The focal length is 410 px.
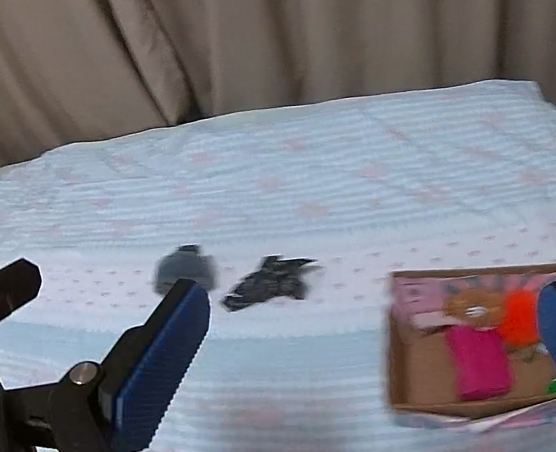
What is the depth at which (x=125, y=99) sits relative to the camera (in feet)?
3.101

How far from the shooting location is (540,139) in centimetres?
67.3

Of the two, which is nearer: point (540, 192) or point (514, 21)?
point (540, 192)

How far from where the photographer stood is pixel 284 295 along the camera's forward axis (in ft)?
2.021

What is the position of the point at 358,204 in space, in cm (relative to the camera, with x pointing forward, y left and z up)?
(69.6, -13.7, 3.6)

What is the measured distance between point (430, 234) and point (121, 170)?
711 millimetres

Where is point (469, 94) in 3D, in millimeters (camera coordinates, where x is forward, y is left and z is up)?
(774, -402, 277)

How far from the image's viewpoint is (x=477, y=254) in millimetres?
569

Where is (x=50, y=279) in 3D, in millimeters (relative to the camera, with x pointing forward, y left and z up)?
(754, 473, -123)

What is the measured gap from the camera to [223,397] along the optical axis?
0.534 metres

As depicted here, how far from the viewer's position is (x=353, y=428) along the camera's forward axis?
46.5 cm

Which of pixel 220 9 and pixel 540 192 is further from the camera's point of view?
pixel 220 9

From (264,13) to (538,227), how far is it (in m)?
0.690

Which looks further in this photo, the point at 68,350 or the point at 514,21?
the point at 514,21

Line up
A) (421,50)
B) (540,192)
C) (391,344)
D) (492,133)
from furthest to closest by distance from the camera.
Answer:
(421,50) > (492,133) > (540,192) > (391,344)

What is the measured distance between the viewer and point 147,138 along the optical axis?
3.263 ft

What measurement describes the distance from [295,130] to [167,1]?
0.418 metres

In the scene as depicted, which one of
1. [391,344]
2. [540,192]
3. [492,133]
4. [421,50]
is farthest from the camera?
[421,50]

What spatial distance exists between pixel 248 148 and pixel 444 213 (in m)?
0.420

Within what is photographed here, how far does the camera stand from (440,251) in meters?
0.594

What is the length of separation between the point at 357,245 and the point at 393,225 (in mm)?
69

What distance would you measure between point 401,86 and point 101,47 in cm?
71.9

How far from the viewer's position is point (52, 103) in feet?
3.153
